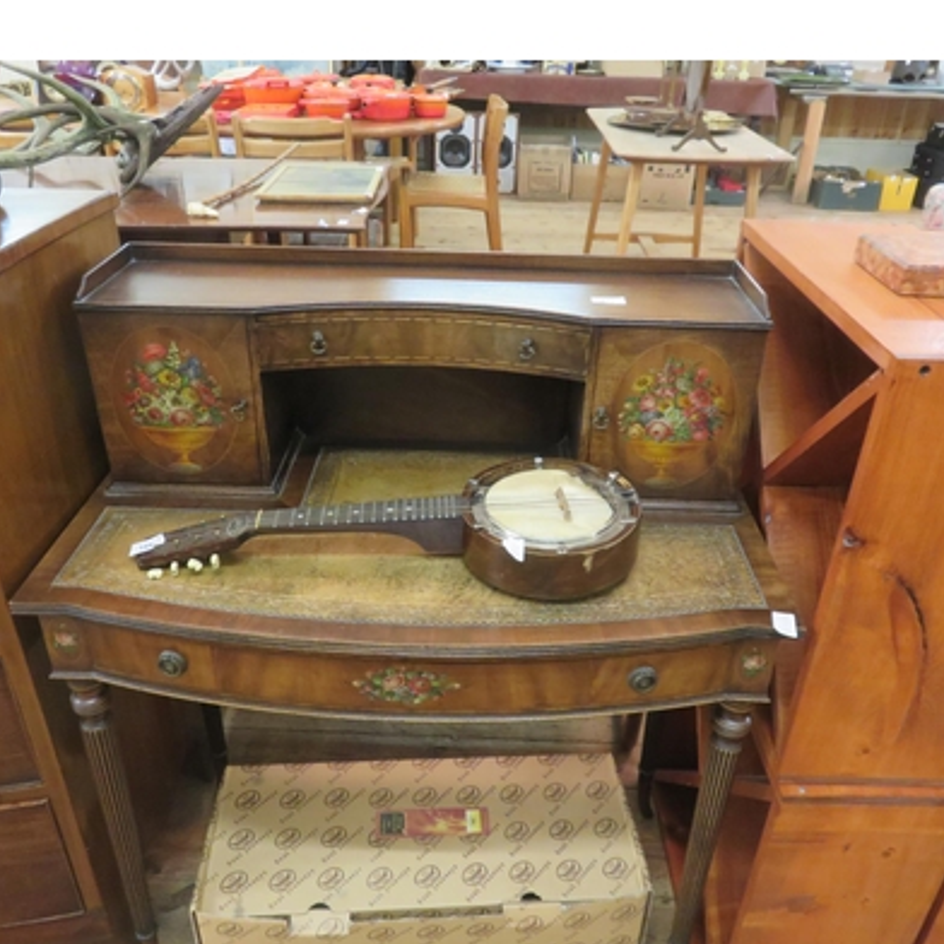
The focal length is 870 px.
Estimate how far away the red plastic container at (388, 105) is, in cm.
342.8
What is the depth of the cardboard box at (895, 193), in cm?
544.5
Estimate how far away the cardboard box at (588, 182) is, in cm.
563.3
